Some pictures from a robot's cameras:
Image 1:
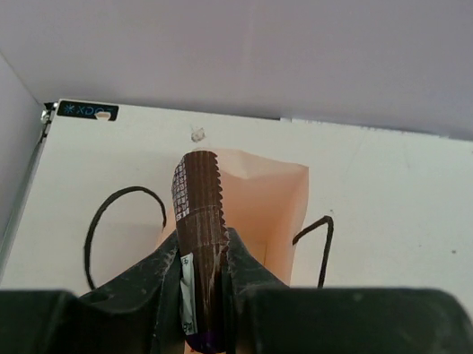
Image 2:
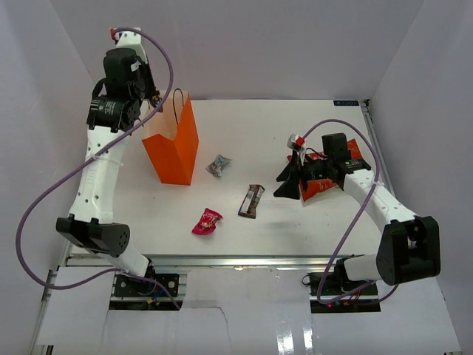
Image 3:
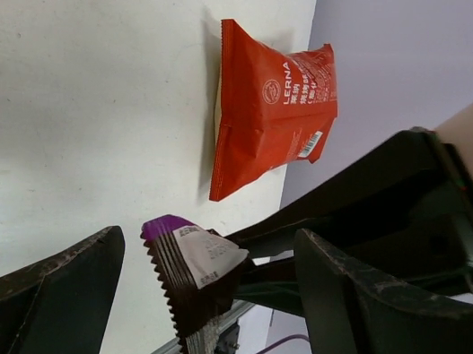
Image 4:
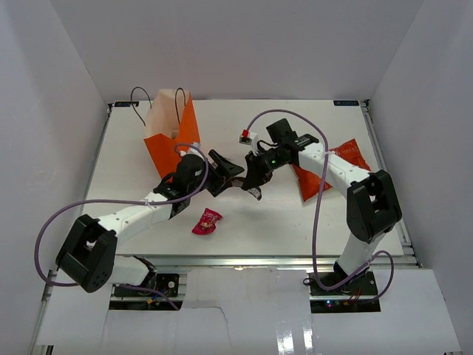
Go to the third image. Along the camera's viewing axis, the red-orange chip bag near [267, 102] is 389 millimeters out.
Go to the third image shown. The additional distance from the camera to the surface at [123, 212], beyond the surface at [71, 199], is 53 millimeters.
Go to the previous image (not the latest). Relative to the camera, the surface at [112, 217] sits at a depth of 300 millimeters.
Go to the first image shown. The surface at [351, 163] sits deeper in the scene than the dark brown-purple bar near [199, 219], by 521 millimeters.
